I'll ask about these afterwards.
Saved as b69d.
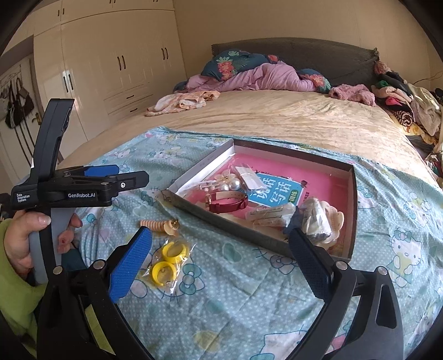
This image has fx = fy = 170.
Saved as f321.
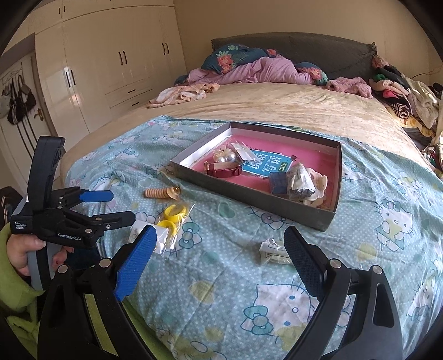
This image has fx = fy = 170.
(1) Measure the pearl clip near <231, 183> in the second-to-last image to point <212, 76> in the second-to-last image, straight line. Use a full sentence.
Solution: Point <212, 76> in the second-to-last image lies at a distance from the pearl clip near <231, 183> in the second-to-last image of about 51.5 inches.
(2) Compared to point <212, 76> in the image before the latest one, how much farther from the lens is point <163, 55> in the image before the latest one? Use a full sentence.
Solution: From the viewpoint, point <163, 55> in the image before the latest one is farther than point <212, 76> in the image before the latest one by approximately 31.2 inches.
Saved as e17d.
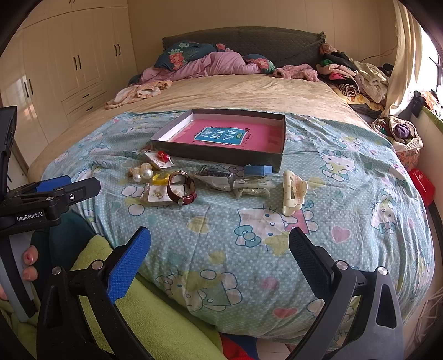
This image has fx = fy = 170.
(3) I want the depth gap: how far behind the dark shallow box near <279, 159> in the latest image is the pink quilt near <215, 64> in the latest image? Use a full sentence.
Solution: From the camera, the pink quilt near <215, 64> in the latest image is more distant than the dark shallow box near <279, 159> in the latest image by 40.4 inches.
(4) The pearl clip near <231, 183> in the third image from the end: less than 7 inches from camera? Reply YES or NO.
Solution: NO
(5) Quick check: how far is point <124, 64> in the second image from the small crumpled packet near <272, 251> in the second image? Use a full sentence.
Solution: Point <124, 64> in the second image and the small crumpled packet near <272, 251> in the second image sit about 101.2 inches from each other.
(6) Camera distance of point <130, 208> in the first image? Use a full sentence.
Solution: The picture puts point <130, 208> in the first image at a depth of 12.0 inches.
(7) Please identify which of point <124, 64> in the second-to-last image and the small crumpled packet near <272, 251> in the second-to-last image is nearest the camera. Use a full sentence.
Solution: Between the small crumpled packet near <272, 251> in the second-to-last image and point <124, 64> in the second-to-last image, the nearer to the camera turns out to be the small crumpled packet near <272, 251> in the second-to-last image.
